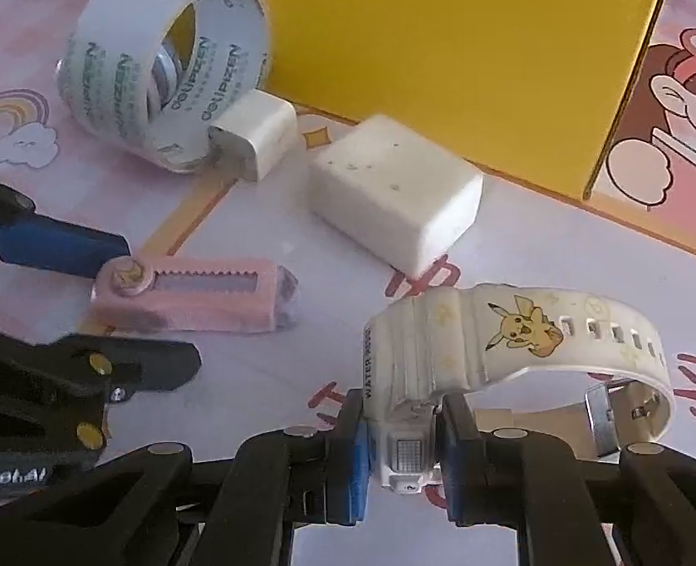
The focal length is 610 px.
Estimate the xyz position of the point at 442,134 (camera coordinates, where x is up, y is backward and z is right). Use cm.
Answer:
(6.3, -25.5, 3.9)

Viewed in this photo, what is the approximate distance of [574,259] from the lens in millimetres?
231

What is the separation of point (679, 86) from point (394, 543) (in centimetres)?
29.2

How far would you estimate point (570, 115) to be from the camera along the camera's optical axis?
218mm

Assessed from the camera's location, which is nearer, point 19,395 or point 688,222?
point 19,395

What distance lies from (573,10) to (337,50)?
10.1 centimetres

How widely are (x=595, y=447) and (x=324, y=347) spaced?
10.0 centimetres

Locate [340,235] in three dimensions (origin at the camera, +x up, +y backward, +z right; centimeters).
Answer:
(1.8, -23.7, -0.3)

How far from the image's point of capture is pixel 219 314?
0.20 meters

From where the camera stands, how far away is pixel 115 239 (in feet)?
0.69

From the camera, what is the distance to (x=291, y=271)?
22.8 cm

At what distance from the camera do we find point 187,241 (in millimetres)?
236

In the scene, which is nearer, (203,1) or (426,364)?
(426,364)

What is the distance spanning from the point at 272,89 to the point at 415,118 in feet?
0.24

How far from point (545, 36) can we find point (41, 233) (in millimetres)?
182

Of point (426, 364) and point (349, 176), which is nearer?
point (426, 364)

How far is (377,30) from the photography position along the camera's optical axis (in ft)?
0.75

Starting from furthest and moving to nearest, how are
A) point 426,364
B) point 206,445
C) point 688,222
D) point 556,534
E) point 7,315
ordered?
1. point 688,222
2. point 7,315
3. point 206,445
4. point 426,364
5. point 556,534

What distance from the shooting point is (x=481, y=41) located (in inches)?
8.33

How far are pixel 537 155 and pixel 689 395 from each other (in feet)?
0.37

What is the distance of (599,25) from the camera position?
18.4 centimetres

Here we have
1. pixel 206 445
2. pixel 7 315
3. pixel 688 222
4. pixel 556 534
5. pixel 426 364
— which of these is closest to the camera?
pixel 556 534

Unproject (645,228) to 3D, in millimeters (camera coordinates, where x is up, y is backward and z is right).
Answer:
(23, -242, 126)
